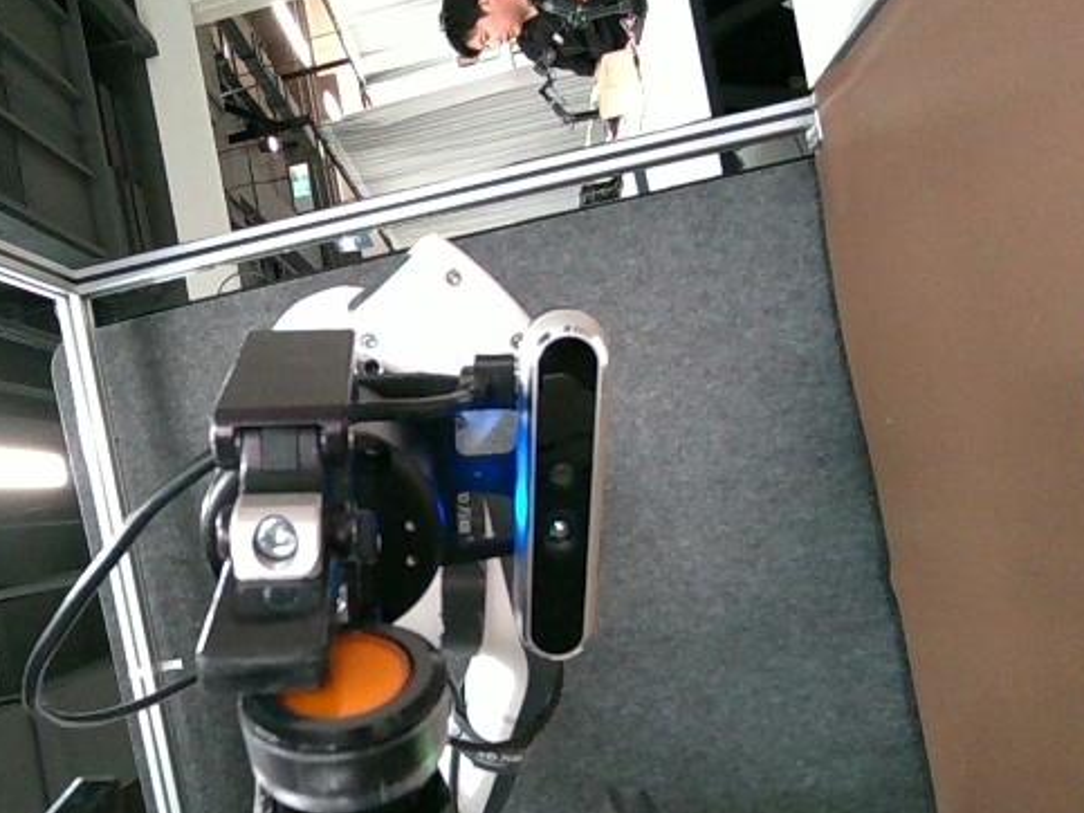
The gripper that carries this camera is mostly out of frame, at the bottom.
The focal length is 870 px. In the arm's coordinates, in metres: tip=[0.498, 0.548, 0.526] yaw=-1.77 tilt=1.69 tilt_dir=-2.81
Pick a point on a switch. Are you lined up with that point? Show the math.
Switch: at (353, 726)
Where the gripper would land if lowered vertically: (394, 806)
Offset right in the image ≈ -0.027 m
Offset up in the image ≈ 0.002 m
Image right, in the arm's axes = (cos(yaw), sin(yaw)) = (cos(-1.77), sin(-1.77)) = (-0.198, -0.980)
Image up, in the arm's axes = (-sin(yaw), cos(yaw)) = (0.980, -0.198)
Move = offset right × image right + offset up × image up = -0.027 × (-0.198, -0.980) + 0.002 × (0.980, -0.198) = (0.007, 0.026) m
Goal = tip + move = (0.498, 0.548) + (0.007, 0.026) = (0.505, 0.574) m
Distance to move = √(0.007² + 0.026²) = 0.027 m
Lined up (within 0.02 m)? 0.027 ≥ 0.02, so no
